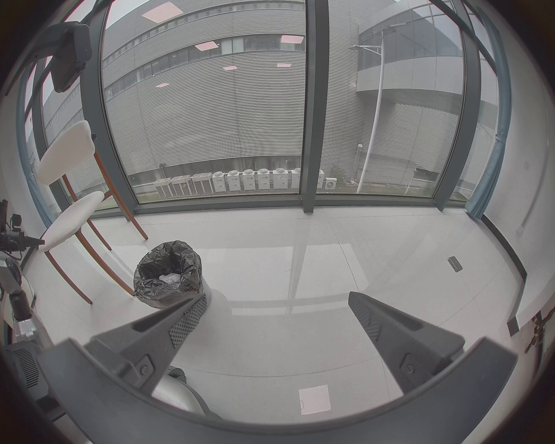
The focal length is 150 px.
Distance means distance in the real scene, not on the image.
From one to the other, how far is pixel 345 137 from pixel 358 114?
16.8 centimetres

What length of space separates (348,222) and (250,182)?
70.6cm

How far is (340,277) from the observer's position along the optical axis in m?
0.618

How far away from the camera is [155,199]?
1.049m

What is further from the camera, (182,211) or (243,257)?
(182,211)

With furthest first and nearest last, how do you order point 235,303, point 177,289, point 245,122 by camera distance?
point 245,122
point 235,303
point 177,289

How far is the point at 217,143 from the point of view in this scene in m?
0.844

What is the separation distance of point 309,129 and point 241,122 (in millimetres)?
401

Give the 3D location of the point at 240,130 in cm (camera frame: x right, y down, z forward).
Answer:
(-21.4, -56.0, 80.7)

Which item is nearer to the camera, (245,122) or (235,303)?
(235,303)

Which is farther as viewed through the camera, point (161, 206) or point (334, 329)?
point (161, 206)

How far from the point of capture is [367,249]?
0.721 m

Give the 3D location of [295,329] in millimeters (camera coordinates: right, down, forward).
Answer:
(71, 378, 470)

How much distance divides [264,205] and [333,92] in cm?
82.9

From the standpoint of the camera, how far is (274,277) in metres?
0.638

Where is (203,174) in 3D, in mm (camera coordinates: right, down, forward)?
(-511, -350, 971)

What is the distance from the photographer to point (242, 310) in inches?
21.15

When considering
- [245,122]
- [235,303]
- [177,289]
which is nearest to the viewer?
[177,289]

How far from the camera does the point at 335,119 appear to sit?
2.485ft

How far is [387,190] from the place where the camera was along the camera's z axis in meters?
1.054

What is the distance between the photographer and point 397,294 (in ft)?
1.709

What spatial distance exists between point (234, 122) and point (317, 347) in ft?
3.776

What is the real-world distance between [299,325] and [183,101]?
1.273 m
